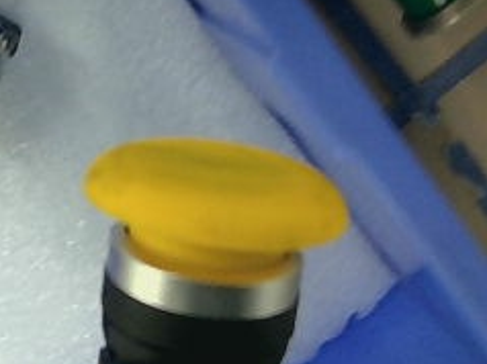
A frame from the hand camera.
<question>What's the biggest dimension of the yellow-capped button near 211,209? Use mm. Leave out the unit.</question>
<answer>36</answer>
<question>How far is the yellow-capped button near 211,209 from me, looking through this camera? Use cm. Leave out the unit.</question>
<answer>13.0</answer>
